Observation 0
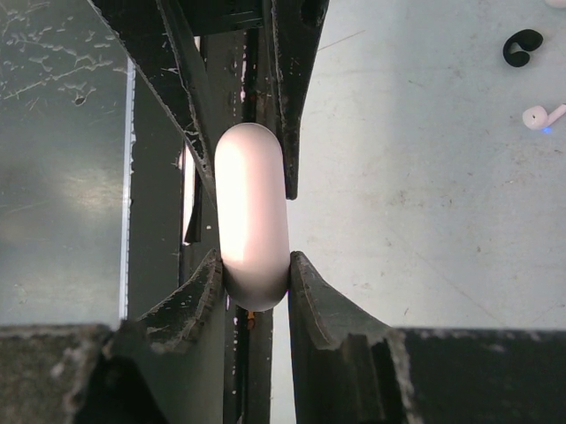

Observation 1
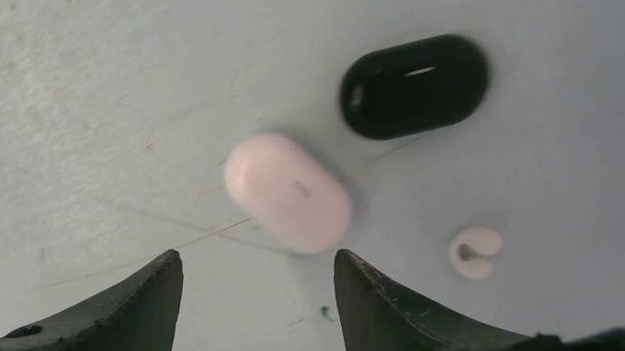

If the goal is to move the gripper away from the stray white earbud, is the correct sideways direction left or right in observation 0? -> left
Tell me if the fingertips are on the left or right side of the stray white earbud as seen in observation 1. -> left
